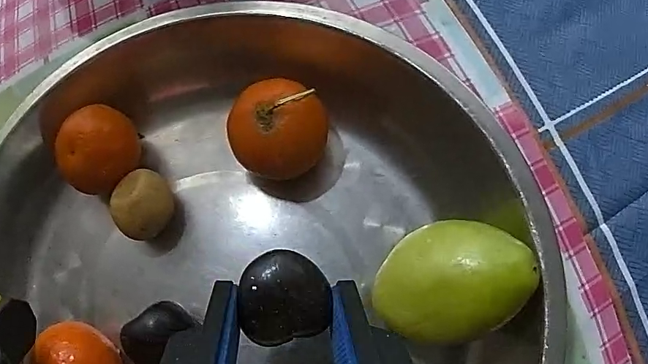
A crop window is centered on the brown kiwi-like fruit at (141,204). To re-center it on the dark round fruit at (286,306), which way should it slide, left or right? -> right
Counting items across the picture from one side, which side, left or right, should you count from for the brown kiwi-like fruit at (141,204) to be counted before the dark round fruit at (286,306)? -> left
